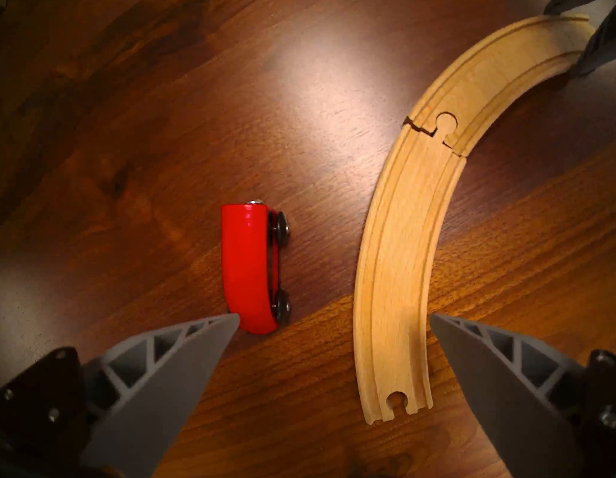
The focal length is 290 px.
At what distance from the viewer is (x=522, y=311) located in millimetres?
155

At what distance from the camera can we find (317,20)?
0.164 metres

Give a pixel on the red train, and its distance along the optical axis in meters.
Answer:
(247, 269), 0.133 meters

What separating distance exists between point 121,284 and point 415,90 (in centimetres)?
21.6

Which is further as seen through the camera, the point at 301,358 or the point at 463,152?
the point at 301,358

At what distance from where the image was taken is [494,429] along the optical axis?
6.8 centimetres

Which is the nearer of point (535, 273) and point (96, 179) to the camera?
point (535, 273)

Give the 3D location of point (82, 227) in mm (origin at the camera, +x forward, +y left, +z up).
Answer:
(182, 151, 8)

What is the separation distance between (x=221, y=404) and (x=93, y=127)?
0.658 ft

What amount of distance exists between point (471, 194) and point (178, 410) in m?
0.172

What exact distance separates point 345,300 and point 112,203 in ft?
0.521

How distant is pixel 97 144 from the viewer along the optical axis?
7.07 inches

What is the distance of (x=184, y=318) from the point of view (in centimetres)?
17.5

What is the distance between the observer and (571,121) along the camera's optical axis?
0.149 metres

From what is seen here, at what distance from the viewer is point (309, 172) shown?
16.6 cm

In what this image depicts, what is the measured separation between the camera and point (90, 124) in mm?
180

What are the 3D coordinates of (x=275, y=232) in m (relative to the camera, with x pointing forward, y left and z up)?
(0.149, 0.017, 0.003)
